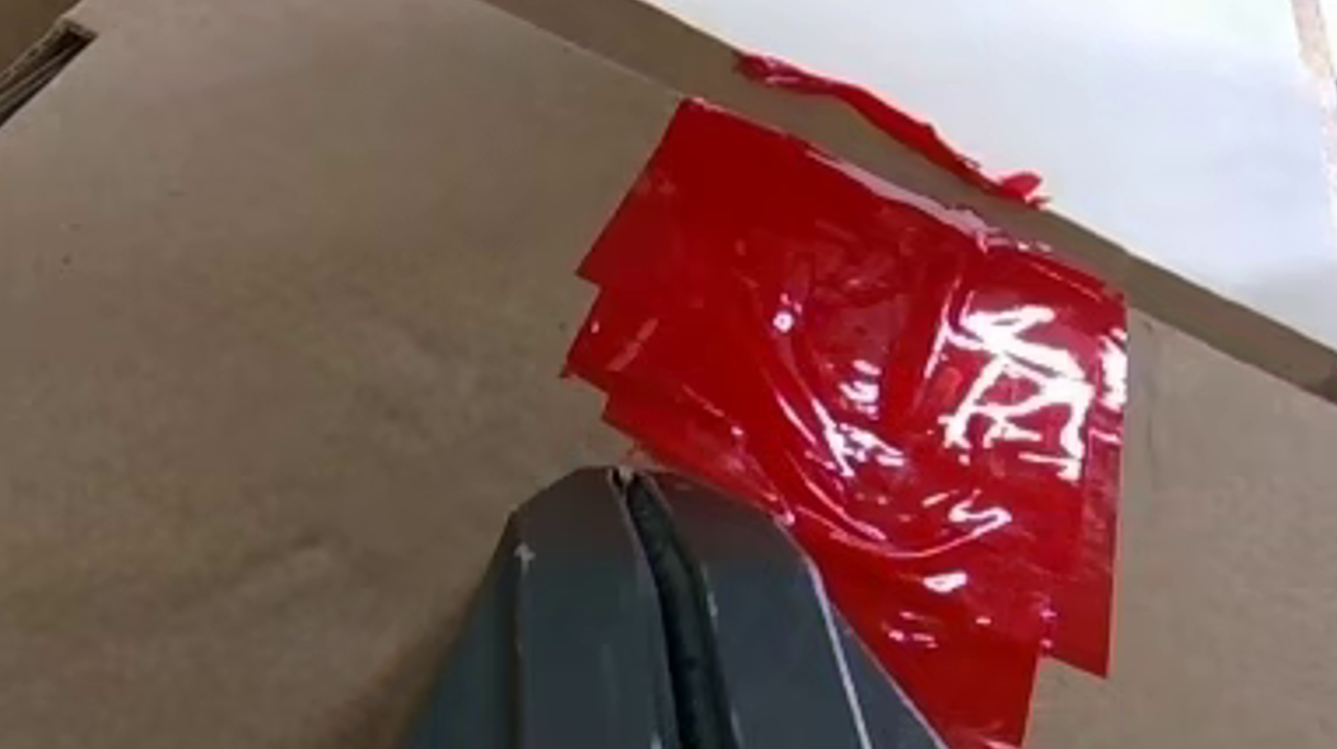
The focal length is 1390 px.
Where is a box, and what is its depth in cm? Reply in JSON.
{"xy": [26, 568], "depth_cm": 8.8}
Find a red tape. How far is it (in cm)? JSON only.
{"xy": [820, 341], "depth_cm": 11.8}
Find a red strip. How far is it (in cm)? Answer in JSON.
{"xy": [771, 71], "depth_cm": 15.5}
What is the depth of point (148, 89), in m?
0.12
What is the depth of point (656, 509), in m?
0.09
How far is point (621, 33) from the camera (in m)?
0.15
